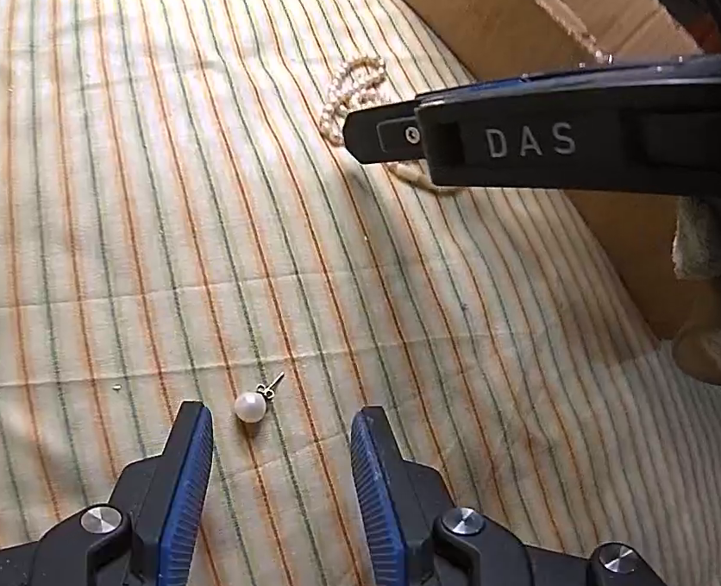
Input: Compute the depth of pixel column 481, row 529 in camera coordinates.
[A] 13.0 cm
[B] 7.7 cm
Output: [B]
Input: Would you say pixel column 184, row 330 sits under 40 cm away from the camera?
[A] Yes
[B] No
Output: [A]
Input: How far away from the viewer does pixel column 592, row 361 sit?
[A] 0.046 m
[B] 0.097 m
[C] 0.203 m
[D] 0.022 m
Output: [C]
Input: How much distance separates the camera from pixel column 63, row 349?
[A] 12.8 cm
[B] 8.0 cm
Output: [A]
